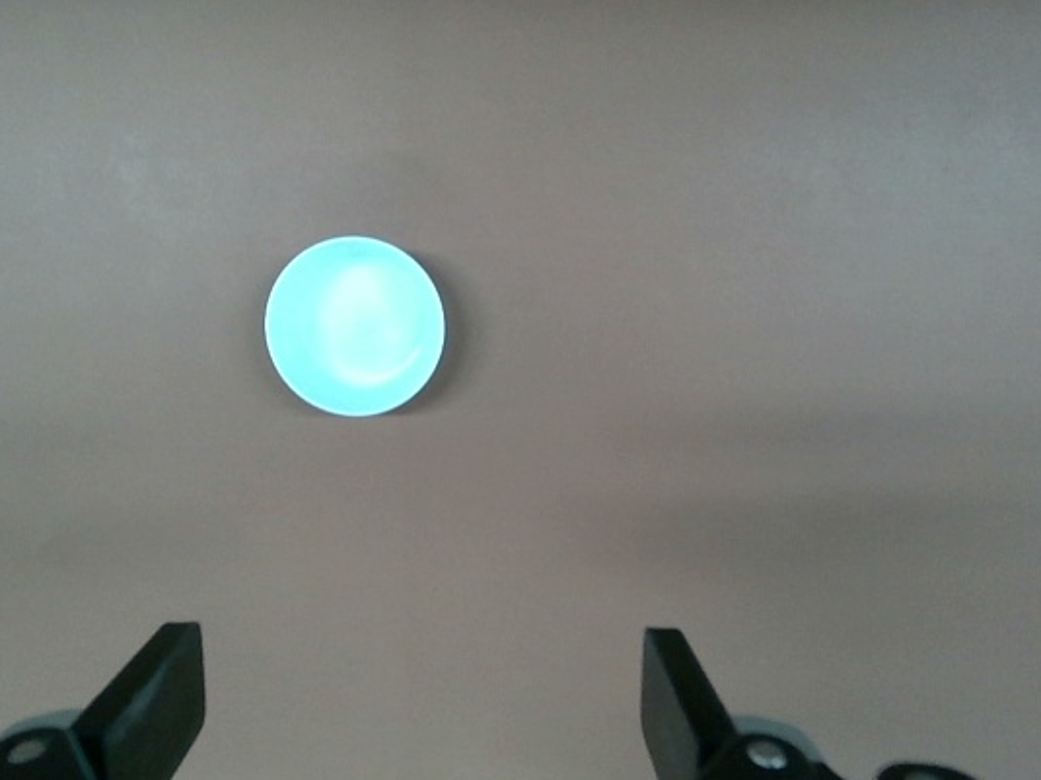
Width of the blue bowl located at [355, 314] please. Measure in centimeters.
12.1 cm
